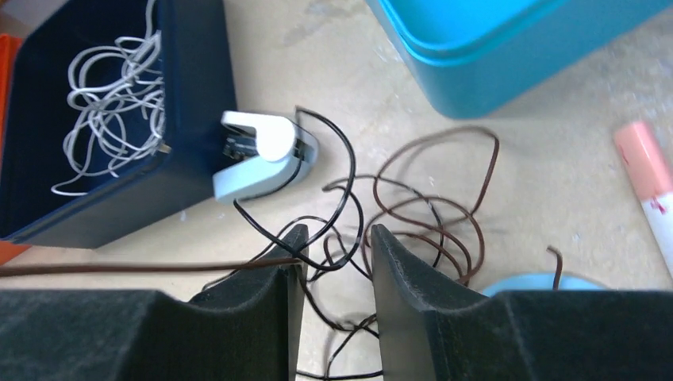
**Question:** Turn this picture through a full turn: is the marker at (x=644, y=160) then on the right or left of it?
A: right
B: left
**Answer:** A

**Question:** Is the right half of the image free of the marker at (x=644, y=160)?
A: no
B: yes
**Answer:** A

